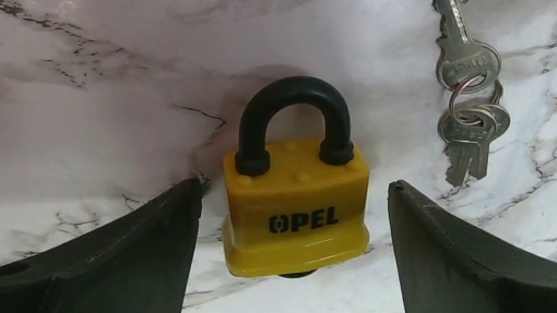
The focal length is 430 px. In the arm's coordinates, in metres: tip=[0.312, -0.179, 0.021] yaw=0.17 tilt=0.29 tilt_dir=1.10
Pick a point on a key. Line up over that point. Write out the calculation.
Key: pixel (467, 140)
Where the gripper would land: (293, 188)
Error right in the image ≈ 0.065 m
Error up in the image ≈ 0.009 m
Image right, in the arm's axes = (cos(yaw), sin(yaw)) = (cos(0.17), sin(0.17)) = (0.986, 0.169)
Image up, in the arm's axes = (-sin(yaw), cos(yaw)) = (-0.169, 0.986)
Move = error right × image right + error up × image up = 0.065 × (0.986, 0.169) + 0.009 × (-0.169, 0.986) = (0.063, 0.020) m
Goal = tip + move = (0.312, -0.179) + (0.063, 0.020) = (0.375, -0.159) m
Length of the move = √(0.063² + 0.020²) = 0.066 m
Lined up to begin with (within 0.02 m)? 0.066 ≥ 0.02, so no
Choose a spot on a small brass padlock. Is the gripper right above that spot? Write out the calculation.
Small brass padlock: pixel (298, 192)
Where the gripper would land: (293, 188)
Error right in the image ≈ 0.000 m
Error up in the image ≈ 0.016 m
Image right, in the arm's axes = (cos(yaw), sin(yaw)) = (cos(0.17), sin(0.17)) = (0.986, 0.169)
Image up, in the arm's axes = (-sin(yaw), cos(yaw)) = (-0.169, 0.986)
Move = error right × image right + error up × image up = 0.000 × (0.986, 0.169) + 0.016 × (-0.169, 0.986) = (-0.003, 0.016) m
Goal = tip + move = (0.312, -0.179) + (-0.003, 0.016) = (0.309, -0.163) m
Length of the move = √((-0.003)² + 0.016²) = 0.016 m
Lined up (within 0.02 m)? 0.016 < 0.02, so yes
